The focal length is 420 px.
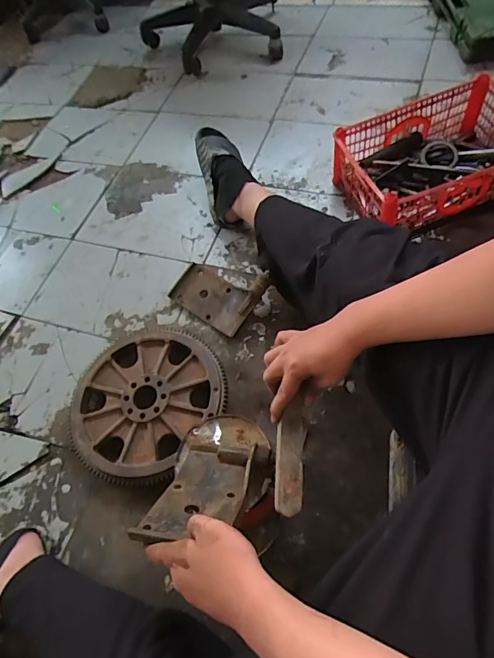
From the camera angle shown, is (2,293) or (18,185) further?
(18,185)

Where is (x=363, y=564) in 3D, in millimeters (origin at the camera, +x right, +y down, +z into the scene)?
(115, 232, 411)

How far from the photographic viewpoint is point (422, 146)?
1.00m

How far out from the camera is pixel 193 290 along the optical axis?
0.95 meters

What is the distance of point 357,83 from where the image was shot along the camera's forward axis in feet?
3.94

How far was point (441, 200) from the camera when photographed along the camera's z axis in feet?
2.99

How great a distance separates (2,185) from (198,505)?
43.90 inches

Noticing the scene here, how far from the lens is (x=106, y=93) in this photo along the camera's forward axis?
1.34 m

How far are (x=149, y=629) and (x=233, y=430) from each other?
0.894 ft

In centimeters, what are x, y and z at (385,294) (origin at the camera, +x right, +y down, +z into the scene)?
(17.0, -4.3, 51.4)

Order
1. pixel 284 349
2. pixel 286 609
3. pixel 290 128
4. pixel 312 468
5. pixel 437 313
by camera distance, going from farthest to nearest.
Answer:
pixel 290 128 > pixel 312 468 > pixel 284 349 > pixel 437 313 > pixel 286 609

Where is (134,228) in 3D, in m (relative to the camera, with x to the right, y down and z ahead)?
(-0.286, -0.256, 1.066)

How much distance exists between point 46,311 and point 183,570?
2.431ft

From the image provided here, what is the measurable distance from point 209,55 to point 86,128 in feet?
1.49

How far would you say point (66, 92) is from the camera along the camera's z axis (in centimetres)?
140.0

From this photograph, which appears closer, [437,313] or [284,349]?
[437,313]

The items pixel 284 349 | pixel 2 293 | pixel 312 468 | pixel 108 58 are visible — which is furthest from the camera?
pixel 108 58

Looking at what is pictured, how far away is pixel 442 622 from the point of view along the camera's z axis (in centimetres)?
35.0

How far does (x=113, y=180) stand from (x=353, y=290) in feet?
2.76

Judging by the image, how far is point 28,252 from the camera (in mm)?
1061

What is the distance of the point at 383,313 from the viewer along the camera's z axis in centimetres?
50.2

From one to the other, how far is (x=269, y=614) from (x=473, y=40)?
1385 millimetres

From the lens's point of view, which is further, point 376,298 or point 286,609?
point 376,298
